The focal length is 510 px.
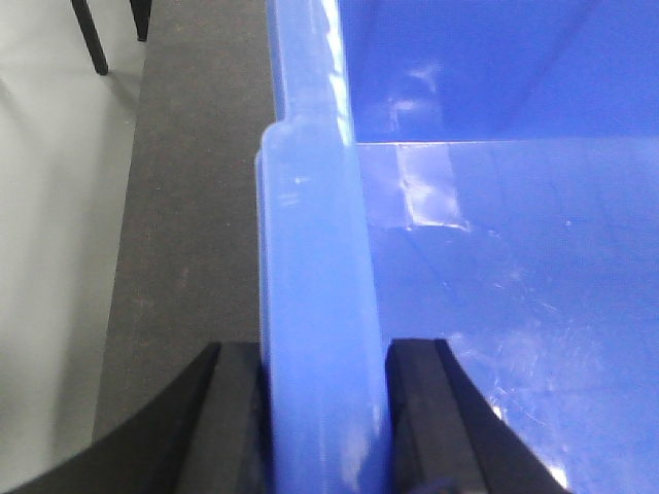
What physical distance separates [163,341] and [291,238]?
0.39 meters

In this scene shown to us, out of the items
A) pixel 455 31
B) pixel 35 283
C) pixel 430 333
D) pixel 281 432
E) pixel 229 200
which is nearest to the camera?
pixel 281 432

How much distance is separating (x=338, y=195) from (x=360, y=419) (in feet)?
0.13

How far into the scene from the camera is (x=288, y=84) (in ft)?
0.37

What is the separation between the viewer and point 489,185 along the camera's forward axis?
12.59 inches

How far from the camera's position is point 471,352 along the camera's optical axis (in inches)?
10.96

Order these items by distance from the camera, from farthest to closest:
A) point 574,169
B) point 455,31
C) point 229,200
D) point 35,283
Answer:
point 35,283
point 229,200
point 574,169
point 455,31

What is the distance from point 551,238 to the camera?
313 millimetres

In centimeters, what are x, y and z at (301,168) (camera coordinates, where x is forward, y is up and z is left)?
(10.1, 1.1, 0.3)

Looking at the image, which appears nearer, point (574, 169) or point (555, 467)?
point (555, 467)

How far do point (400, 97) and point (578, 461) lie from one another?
21.3 cm

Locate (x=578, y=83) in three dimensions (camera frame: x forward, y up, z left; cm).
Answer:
(28.2, 7.8, -14.4)

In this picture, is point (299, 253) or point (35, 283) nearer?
point (299, 253)

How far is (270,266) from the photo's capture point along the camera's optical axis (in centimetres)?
9.3

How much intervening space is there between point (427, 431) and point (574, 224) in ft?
0.92

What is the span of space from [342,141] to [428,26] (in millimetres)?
156

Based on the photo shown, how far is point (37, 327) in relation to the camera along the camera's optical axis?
1.52m

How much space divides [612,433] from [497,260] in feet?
0.35

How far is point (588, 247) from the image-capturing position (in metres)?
0.31

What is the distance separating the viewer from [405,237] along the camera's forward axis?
0.995 feet

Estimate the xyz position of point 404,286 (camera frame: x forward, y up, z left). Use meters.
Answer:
(0.292, -0.035, -0.050)

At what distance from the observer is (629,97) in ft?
0.97
